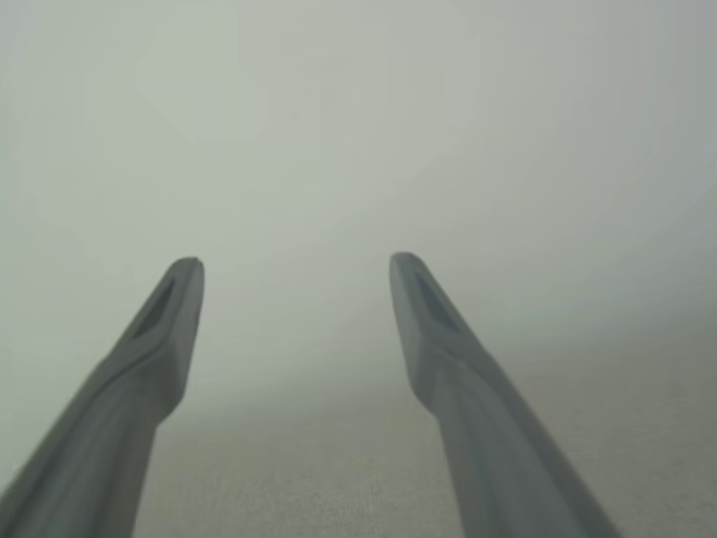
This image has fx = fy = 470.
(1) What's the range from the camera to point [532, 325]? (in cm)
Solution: Around 61.8 cm.
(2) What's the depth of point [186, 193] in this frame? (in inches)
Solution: Looks like 20.0 in.
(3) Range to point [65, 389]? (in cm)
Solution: Its depth is about 58.3 cm.
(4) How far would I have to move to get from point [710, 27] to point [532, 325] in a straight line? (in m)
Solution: It comes to 0.385 m.
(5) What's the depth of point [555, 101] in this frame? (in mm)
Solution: Looks like 517 mm.
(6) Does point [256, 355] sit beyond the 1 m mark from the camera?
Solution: nope
